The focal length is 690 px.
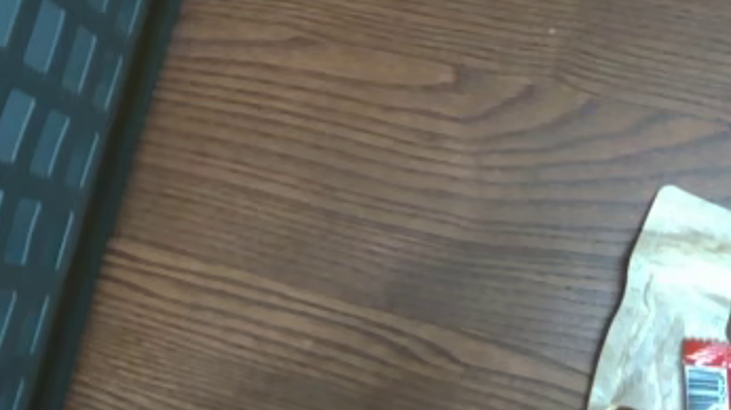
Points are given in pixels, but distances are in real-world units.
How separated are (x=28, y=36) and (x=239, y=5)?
0.127m

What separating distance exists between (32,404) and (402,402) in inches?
6.42

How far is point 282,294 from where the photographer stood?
33.6 centimetres

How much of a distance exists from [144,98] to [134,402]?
0.499ft

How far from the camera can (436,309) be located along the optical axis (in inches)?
12.35

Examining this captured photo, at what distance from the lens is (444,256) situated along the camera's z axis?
0.318 meters

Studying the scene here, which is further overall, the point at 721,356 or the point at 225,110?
the point at 225,110

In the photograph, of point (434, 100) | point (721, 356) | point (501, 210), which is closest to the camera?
point (721, 356)

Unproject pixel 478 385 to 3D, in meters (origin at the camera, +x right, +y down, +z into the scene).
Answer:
(0.051, 0.081, 0.301)

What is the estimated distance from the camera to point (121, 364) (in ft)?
1.152

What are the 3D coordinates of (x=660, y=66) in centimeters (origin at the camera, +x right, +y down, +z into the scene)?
(13.9, -6.5, 30.9)

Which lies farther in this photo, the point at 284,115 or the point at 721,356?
the point at 284,115

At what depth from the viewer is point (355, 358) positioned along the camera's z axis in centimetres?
31.9

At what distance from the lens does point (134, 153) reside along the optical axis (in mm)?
373

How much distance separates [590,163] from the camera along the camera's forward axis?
0.308 m

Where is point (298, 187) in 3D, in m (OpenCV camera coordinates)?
(-0.031, -0.009, 0.345)

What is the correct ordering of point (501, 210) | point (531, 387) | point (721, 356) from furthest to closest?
point (501, 210) → point (531, 387) → point (721, 356)

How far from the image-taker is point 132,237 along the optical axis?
0.364m

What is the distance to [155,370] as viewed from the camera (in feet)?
1.133

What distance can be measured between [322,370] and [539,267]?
4.39 inches

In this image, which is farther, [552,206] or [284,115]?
[284,115]

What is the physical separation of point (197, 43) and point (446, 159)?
0.150 meters
